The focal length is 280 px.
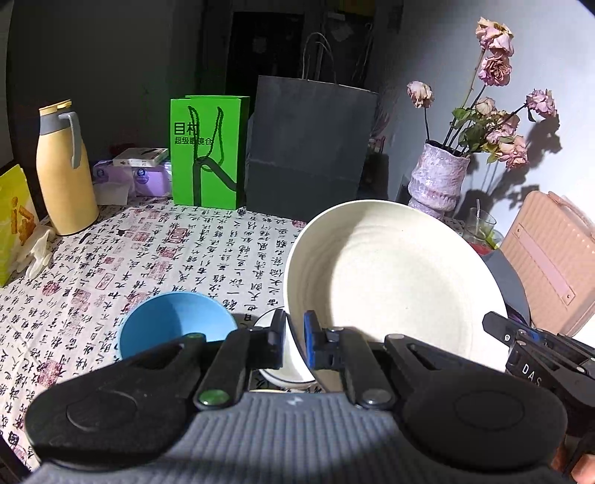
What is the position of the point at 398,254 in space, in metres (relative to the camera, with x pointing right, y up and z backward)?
(0.090, -0.006, -0.234)

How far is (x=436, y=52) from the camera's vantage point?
1.161 meters

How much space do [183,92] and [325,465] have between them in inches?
138.11

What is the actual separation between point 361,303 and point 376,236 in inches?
2.62

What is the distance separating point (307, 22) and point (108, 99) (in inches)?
126.67

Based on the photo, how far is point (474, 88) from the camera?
0.895 m

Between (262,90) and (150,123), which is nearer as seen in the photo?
(262,90)

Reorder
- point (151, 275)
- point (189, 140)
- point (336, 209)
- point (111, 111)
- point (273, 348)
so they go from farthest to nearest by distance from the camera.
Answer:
point (111, 111) > point (189, 140) > point (151, 275) > point (336, 209) > point (273, 348)

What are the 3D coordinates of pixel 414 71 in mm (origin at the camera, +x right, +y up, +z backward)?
(807, 1207, -1498)

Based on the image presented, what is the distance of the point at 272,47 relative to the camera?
12.057 ft

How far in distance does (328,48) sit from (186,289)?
308.5 cm

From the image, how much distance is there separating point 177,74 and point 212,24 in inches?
54.46

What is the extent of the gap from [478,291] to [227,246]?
472 mm

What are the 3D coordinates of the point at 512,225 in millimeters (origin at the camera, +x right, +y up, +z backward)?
(561, 58, -558)

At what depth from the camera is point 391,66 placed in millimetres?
1913

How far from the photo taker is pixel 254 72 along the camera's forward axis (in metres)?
3.880

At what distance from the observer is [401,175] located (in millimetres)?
1711

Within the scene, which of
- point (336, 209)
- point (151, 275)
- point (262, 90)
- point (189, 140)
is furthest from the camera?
point (189, 140)

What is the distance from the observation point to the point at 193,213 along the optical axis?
65.8 cm

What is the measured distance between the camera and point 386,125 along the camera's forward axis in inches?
79.89

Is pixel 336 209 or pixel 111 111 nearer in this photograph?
pixel 336 209

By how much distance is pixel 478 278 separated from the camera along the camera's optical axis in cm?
21.7

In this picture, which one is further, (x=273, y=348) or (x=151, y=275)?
(x=151, y=275)
